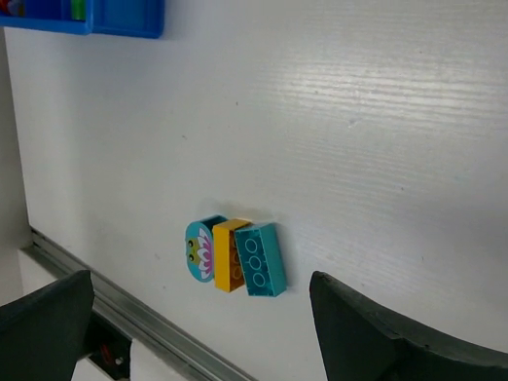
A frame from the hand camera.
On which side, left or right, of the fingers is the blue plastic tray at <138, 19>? left
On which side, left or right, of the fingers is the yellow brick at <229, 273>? right
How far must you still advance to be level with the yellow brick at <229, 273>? 11.9 cm
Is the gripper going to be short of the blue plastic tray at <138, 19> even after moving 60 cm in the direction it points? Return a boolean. false
